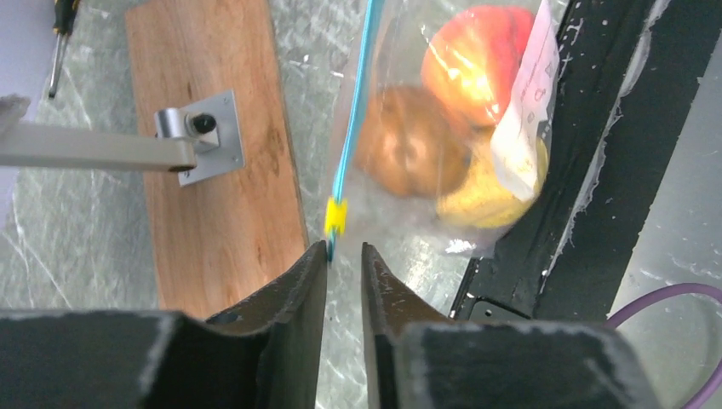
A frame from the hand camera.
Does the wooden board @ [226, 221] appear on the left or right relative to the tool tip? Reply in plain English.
Left, that's it.
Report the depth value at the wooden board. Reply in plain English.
0.445 m or so.
